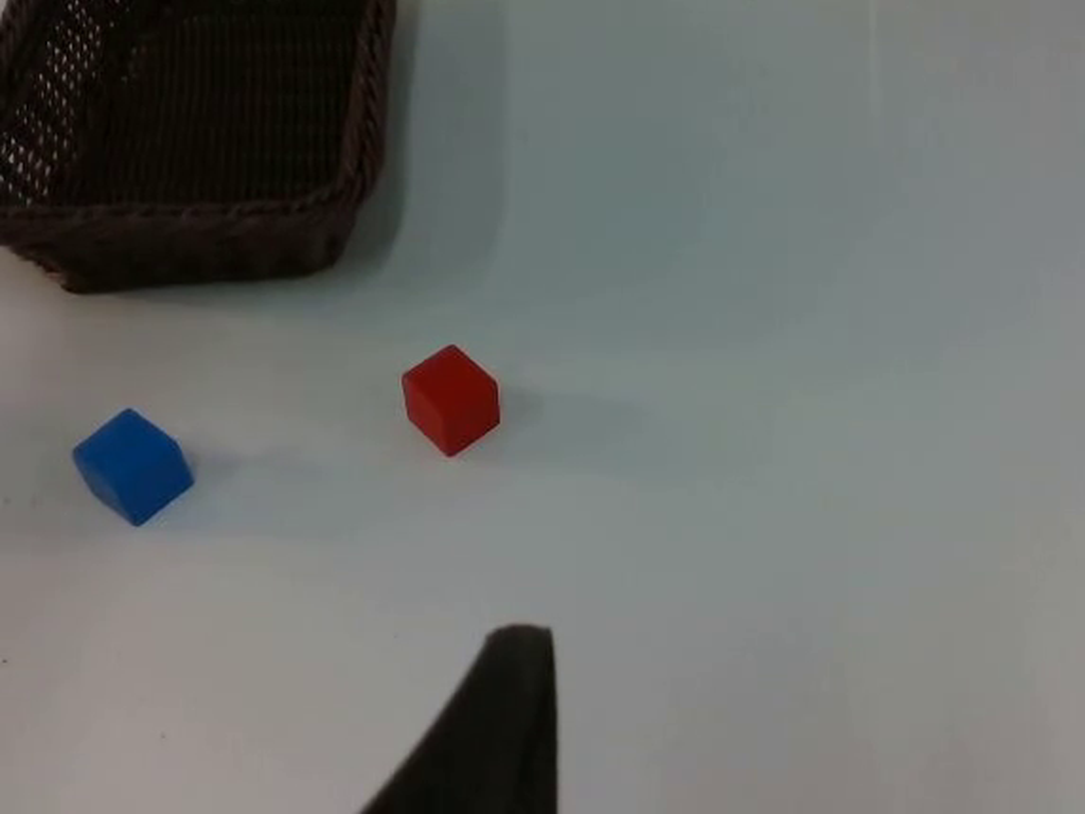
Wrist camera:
In this image, is the red cube @ (451, 398) narrower than 0.8 in?
Answer:
nope
How far is the basket @ (192, 250) to the small blue cube @ (133, 466)? A rough figure will do.
Answer:
5 in
